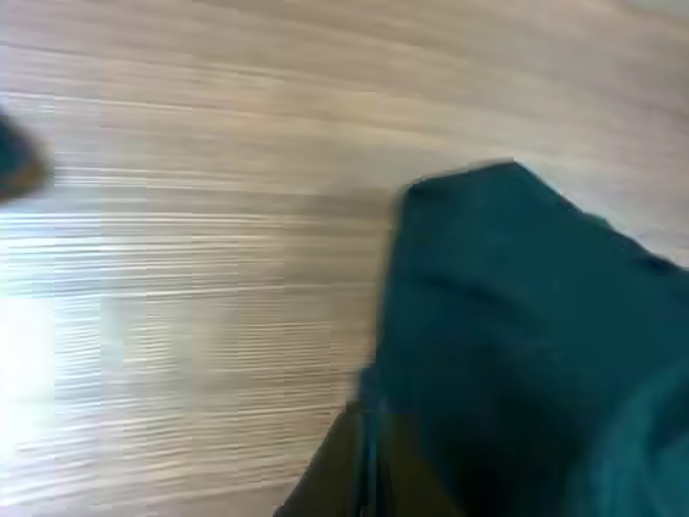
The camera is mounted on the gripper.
In this picture, how far from the camera is the point at column 396, row 484?
A. 132 mm
B. 29 mm
C. 285 mm
D. 62 mm
=> D.
Estimate depth: the point at column 129, row 473.
A. 237 mm
B. 131 mm
C. 431 mm
=> A.
Estimate the distance between the camera and the point at column 7, row 286.
A. 239 mm
B. 112 mm
=> A.
